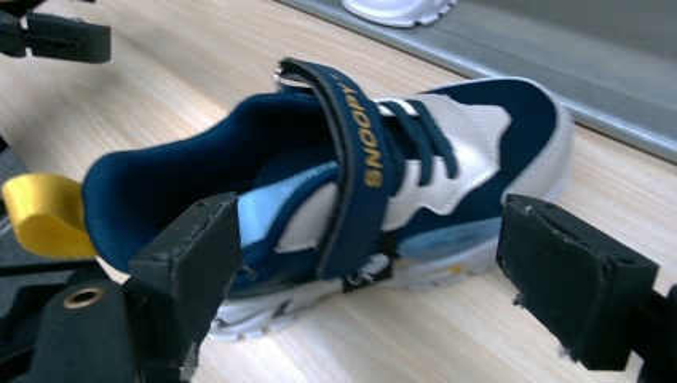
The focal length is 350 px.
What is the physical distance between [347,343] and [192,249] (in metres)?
0.128

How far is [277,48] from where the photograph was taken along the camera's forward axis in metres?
0.274

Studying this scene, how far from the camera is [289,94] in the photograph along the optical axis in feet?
0.427

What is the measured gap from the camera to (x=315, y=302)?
179mm

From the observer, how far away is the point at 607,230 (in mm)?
173

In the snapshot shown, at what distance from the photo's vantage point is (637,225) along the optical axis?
172mm

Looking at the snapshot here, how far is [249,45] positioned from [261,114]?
17.8 centimetres

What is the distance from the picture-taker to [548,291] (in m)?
0.077

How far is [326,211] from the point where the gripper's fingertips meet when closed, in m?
0.013

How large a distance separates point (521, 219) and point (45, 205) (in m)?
0.134

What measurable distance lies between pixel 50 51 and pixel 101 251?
0.565 feet

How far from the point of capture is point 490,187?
144mm

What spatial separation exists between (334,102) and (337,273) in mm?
57

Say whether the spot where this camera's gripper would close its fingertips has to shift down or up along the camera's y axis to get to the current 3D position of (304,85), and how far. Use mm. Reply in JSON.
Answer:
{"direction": "up", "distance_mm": 46}

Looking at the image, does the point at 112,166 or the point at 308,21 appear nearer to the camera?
the point at 112,166

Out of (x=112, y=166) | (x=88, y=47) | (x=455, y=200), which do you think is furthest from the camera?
(x=88, y=47)

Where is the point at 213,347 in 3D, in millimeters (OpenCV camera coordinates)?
(-67, 84, 185)

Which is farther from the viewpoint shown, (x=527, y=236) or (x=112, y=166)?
(x=112, y=166)

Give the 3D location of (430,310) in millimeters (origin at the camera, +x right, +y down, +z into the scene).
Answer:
(46, 60, 173)

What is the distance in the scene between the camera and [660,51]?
20.6 cm

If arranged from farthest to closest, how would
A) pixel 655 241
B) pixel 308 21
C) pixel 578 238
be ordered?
pixel 308 21, pixel 655 241, pixel 578 238

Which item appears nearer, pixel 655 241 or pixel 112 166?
pixel 112 166

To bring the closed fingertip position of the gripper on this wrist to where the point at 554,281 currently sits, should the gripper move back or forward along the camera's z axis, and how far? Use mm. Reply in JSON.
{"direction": "back", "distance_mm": 37}

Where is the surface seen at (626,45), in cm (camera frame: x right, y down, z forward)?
(17.7, -8.9, 21.1)

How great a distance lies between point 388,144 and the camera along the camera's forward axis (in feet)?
0.443

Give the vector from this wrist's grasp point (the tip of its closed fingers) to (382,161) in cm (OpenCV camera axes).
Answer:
(0.6, -1.6, 0.4)

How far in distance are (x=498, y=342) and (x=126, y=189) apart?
169mm
